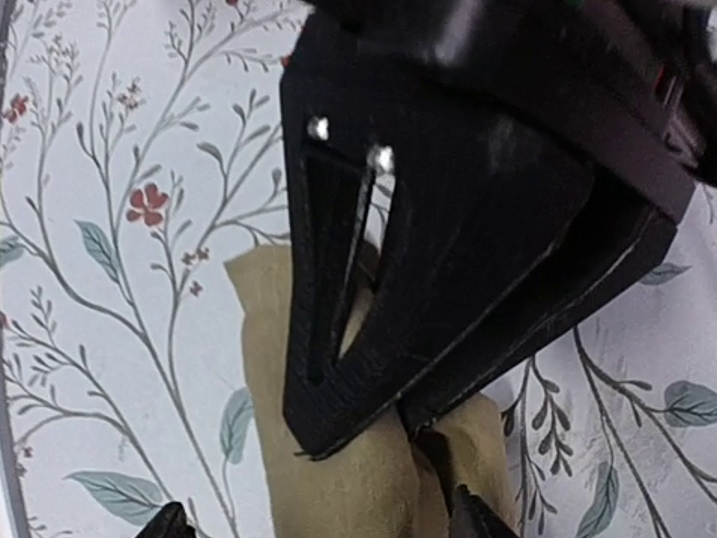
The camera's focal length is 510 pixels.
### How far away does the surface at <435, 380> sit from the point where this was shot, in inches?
4.0 in

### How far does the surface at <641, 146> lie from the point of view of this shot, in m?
0.066 m

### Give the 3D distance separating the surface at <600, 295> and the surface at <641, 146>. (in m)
0.032 m

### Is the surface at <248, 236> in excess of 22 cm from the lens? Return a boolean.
False

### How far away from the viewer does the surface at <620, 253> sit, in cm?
7.9 cm

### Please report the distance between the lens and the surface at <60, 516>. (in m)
0.128 m

